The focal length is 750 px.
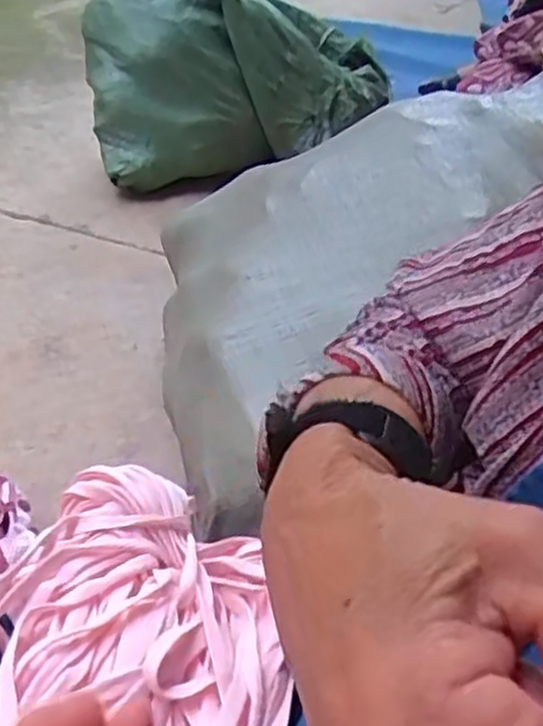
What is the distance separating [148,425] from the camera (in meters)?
1.111

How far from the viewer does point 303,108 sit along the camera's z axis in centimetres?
166.2

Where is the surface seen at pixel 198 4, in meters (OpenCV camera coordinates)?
(-0.154, -0.756, 1.535)

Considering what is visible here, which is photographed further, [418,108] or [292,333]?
[418,108]

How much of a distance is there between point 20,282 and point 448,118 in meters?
0.815

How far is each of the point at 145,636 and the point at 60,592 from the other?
0.045 metres

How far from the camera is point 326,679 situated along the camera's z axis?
0.156 metres

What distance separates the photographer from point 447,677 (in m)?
0.138

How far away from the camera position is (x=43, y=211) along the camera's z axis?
1.608 metres

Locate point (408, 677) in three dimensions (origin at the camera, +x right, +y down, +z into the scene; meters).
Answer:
(0.025, 0.057, 0.139)

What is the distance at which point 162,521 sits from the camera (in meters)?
0.387

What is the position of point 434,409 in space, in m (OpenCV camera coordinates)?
(0.064, 0.018, 0.296)

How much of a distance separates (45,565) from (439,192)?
2.151 feet

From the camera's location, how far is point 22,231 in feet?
5.005

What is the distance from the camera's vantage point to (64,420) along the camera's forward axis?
1085 mm

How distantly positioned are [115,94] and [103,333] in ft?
2.031

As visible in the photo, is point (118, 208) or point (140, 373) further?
point (118, 208)

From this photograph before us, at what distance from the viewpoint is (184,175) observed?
169.8cm

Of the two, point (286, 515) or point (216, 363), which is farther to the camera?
point (216, 363)

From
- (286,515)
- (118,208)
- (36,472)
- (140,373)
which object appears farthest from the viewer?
(118,208)

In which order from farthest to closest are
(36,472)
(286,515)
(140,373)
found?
1. (140,373)
2. (36,472)
3. (286,515)

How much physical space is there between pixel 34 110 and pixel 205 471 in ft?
5.584

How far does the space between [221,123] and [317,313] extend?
1.019 meters
